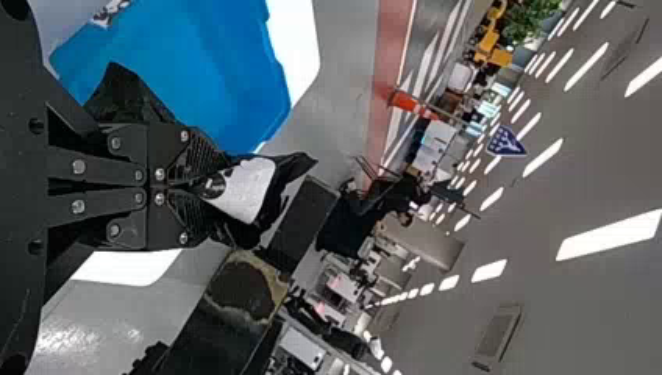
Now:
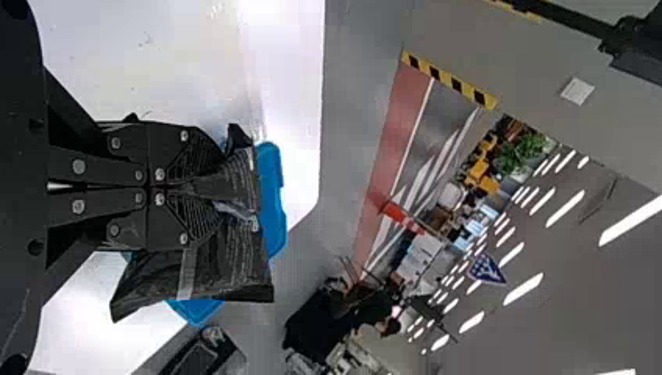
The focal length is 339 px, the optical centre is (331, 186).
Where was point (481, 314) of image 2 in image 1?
[501, 190]
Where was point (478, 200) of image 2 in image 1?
[489, 78]
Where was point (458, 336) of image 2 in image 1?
[479, 214]
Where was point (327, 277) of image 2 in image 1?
[345, 179]
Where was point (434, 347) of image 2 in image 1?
[457, 228]
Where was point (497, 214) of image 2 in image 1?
[509, 91]
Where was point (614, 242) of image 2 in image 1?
[641, 90]
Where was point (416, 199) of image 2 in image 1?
[424, 85]
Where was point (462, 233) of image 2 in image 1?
[474, 117]
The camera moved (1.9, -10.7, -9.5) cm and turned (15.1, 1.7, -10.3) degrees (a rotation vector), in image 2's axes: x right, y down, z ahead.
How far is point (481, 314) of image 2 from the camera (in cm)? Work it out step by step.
In image 1: (501, 190)
Lens distortion: small
Corrected for the turn = (501, 190) rotated by (-15.1, -1.7, 10.3) degrees = (485, 312)
Disparity in x = 485 - 481 = 4 px, too small to triangulate
Estimated depth ≈ 647.6 cm
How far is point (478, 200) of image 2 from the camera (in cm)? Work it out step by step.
In image 1: (489, 78)
Lens distortion: small
Corrected for the turn = (489, 78) rotated by (-15.1, -1.7, 10.3) degrees = (480, 198)
Disparity in x = 480 - 478 = 2 px, too small to triangulate
Estimated depth ≈ 1014.1 cm
